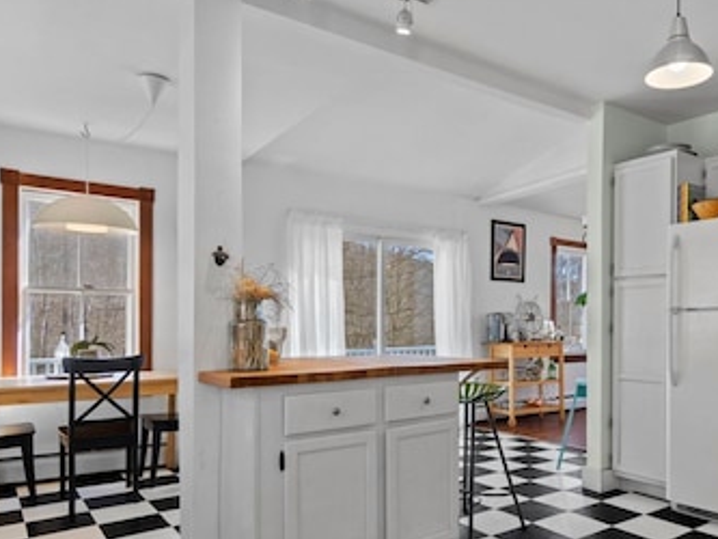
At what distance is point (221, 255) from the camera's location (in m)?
2.45

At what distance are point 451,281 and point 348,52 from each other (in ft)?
11.4

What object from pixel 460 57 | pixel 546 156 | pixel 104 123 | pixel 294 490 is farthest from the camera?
pixel 546 156

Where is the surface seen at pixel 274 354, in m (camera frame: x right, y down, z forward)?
(-0.33, 0.36, 2.65)

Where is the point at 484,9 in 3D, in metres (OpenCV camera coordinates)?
(0.58, -1.15, 2.83)

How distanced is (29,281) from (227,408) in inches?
116

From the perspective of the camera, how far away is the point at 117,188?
16.3 ft

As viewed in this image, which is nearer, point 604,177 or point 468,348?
point 604,177

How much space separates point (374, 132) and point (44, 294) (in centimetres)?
263

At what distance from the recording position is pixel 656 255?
11.4 ft

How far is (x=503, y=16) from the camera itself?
2.86m

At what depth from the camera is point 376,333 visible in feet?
20.1

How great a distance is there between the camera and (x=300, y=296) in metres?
5.59

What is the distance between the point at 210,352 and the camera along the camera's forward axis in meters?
2.42

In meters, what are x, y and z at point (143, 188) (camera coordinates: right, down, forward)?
(-1.55, -0.57, 5.06)

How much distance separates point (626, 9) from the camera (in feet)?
8.85

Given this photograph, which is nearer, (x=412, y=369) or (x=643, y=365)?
(x=412, y=369)

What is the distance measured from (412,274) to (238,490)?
4.27 m

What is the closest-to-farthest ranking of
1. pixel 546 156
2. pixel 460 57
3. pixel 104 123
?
pixel 460 57 < pixel 104 123 < pixel 546 156

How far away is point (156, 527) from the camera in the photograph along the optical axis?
3.33 metres

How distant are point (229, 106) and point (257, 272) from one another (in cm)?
295

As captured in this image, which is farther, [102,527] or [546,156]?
[546,156]

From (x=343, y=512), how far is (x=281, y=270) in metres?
3.45
